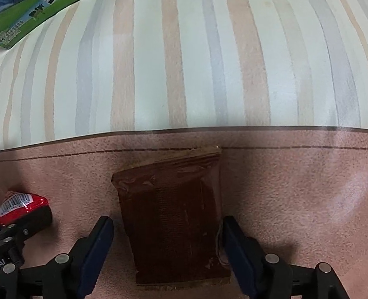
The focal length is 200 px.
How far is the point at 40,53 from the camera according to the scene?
0.402 ft

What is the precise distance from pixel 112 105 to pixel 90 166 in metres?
0.038

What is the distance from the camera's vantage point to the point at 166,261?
98mm

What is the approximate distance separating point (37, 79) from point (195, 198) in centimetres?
15.1

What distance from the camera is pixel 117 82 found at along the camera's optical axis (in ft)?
0.343

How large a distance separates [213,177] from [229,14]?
0.094 metres

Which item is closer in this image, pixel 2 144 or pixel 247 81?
pixel 247 81

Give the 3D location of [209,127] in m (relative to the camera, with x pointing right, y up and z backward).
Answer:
(0.013, 0.011, -0.095)

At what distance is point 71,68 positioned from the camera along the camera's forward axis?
0.112m

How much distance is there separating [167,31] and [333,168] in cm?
11.9

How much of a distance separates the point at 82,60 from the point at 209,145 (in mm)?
101

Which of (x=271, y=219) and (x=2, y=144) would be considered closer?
(x=271, y=219)

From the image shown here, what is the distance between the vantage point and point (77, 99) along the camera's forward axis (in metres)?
0.109

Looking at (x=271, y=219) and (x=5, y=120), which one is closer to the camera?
(x=271, y=219)

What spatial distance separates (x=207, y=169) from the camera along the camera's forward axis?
0.298ft

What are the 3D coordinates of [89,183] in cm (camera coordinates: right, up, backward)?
(-5.6, -1.9, -10.6)

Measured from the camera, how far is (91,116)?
0.107 m

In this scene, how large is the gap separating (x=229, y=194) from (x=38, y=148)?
0.131 m

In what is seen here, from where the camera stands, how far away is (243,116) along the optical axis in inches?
3.60

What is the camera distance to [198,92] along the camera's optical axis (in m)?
0.096

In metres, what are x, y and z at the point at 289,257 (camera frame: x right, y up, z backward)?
(0.061, -0.058, -0.086)
